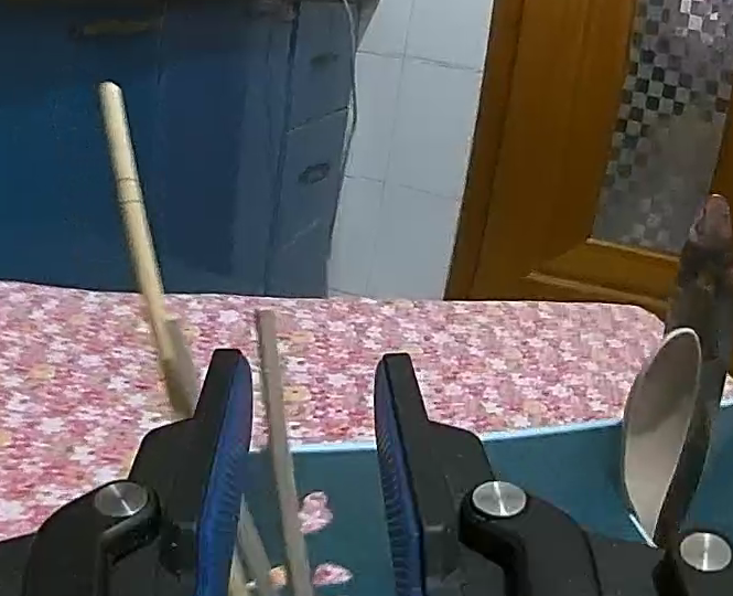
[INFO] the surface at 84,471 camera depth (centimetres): 28.2
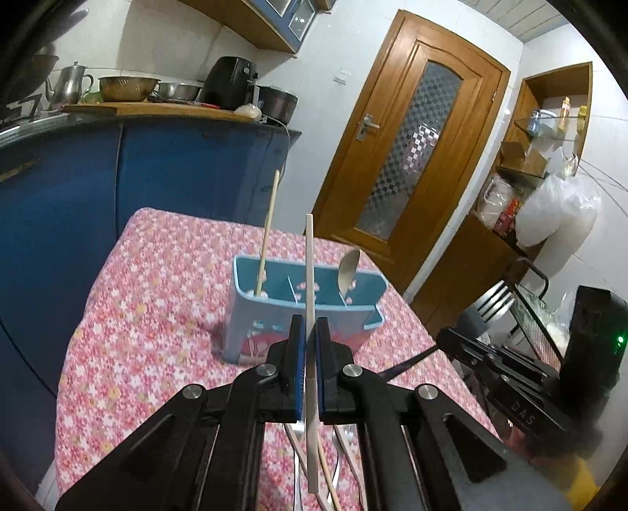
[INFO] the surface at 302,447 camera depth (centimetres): 19.2
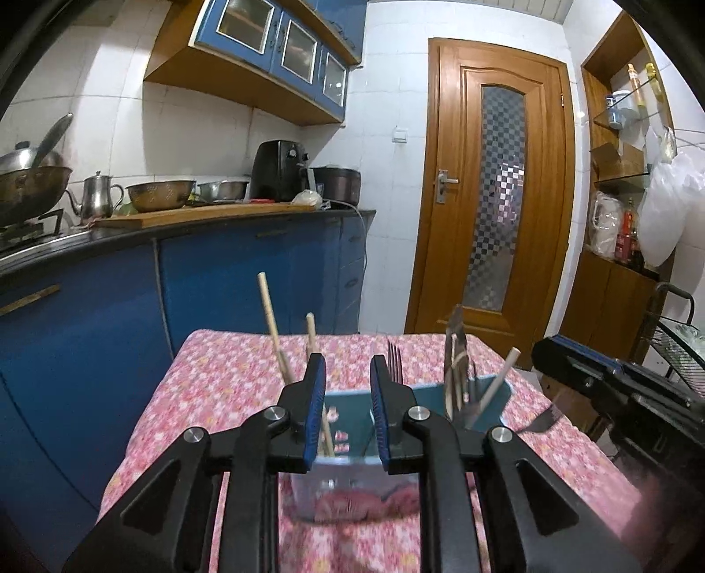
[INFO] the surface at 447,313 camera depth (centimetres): 149.8
